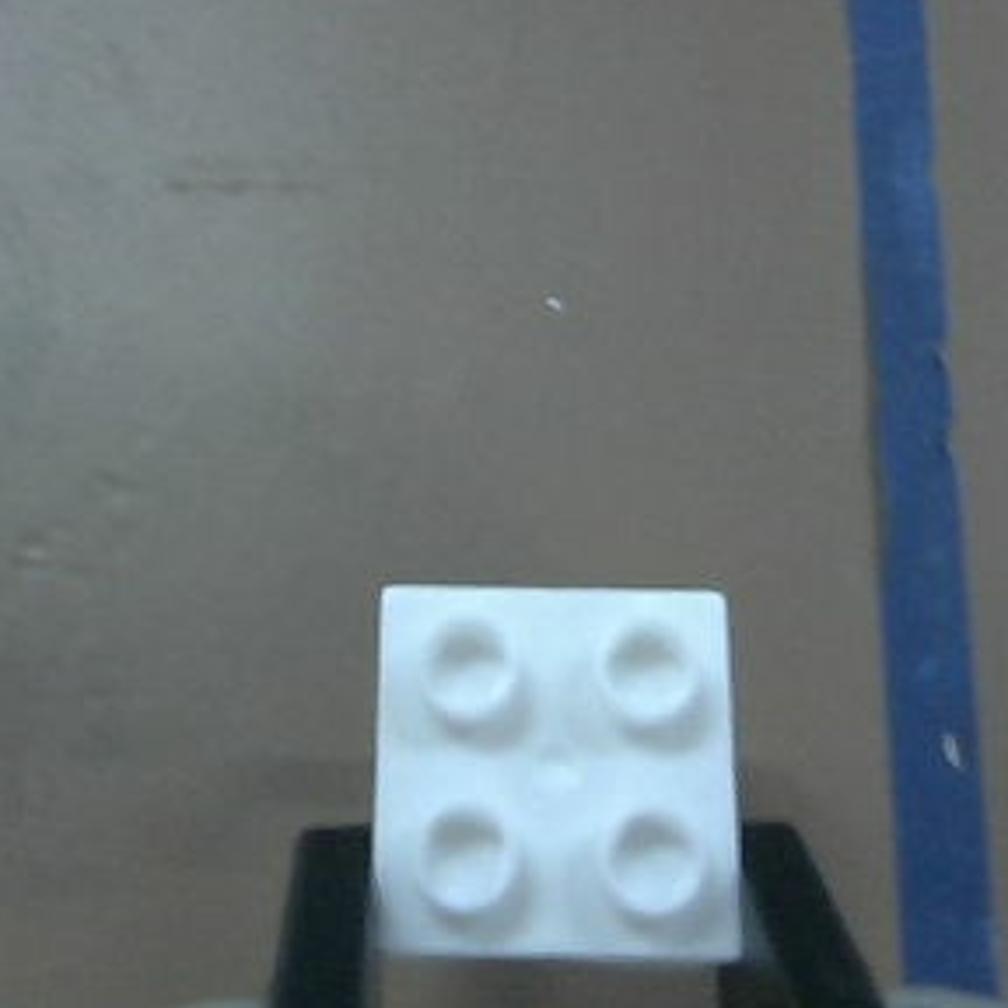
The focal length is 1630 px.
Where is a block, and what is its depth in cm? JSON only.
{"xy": [554, 799], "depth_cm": 14.0}
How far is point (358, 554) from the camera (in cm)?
18.9
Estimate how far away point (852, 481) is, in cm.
19.0
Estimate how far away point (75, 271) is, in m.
0.20
